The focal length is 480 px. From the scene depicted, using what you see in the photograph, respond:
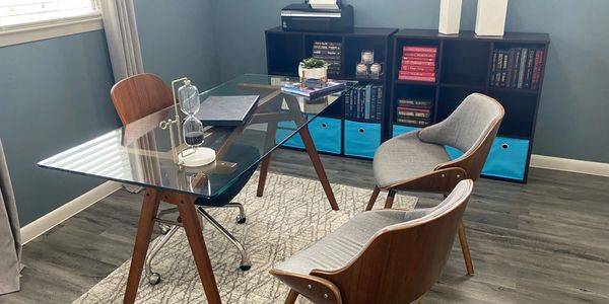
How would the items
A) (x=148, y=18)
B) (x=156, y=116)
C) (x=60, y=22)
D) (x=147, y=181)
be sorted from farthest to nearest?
(x=148, y=18)
(x=60, y=22)
(x=156, y=116)
(x=147, y=181)

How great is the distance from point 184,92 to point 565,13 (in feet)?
7.85

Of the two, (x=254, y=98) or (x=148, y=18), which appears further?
(x=148, y=18)

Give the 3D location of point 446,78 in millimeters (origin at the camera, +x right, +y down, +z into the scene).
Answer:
(925, -481, 3121)

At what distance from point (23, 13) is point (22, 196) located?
3.06 feet

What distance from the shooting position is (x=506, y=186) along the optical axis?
2943 mm

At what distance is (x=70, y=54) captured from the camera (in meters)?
2.65

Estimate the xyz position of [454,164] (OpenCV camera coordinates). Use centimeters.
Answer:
(61, 5, 195)

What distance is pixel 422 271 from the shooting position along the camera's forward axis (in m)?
1.29

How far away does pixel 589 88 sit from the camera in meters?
2.95

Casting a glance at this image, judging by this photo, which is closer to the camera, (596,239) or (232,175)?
(232,175)

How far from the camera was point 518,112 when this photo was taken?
3143 millimetres

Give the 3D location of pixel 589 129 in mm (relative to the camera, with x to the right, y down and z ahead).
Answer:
(1800, -144, 3021)

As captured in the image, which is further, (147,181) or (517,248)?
(517,248)

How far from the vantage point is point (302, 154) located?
3535 mm

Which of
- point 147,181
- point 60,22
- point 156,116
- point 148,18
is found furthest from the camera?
point 148,18

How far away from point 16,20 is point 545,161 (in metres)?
3.22

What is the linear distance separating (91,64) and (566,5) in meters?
2.83

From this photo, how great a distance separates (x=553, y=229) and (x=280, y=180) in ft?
5.19

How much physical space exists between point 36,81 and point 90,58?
0.38 m

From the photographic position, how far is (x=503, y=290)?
6.68 feet

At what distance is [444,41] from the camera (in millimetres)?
2982

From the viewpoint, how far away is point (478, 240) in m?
2.40
